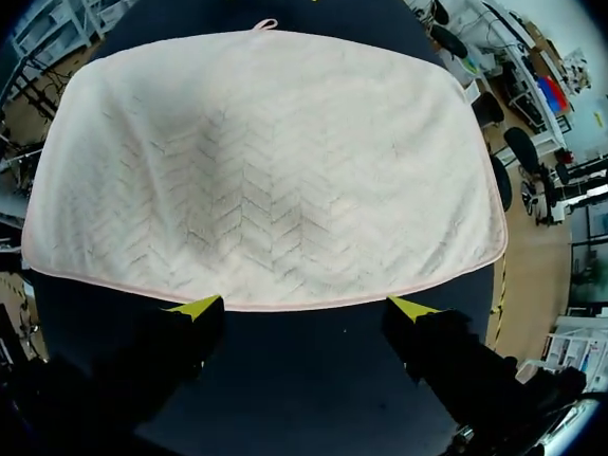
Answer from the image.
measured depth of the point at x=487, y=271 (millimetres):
233
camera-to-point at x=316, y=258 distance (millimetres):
190
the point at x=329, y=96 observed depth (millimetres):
211
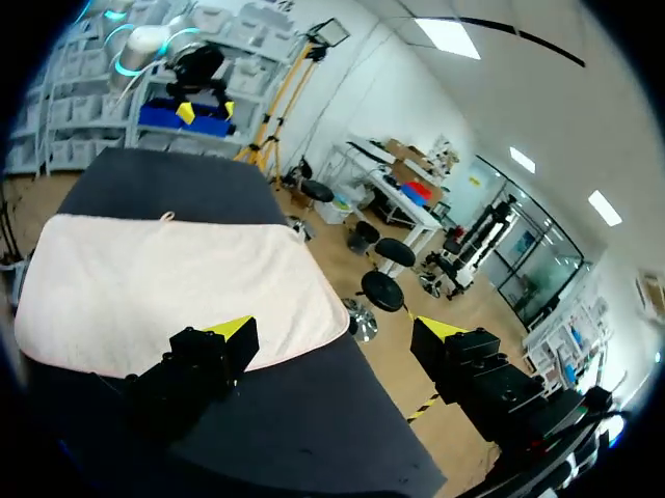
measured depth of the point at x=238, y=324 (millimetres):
88
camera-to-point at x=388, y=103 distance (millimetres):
2248
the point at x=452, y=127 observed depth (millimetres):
2919
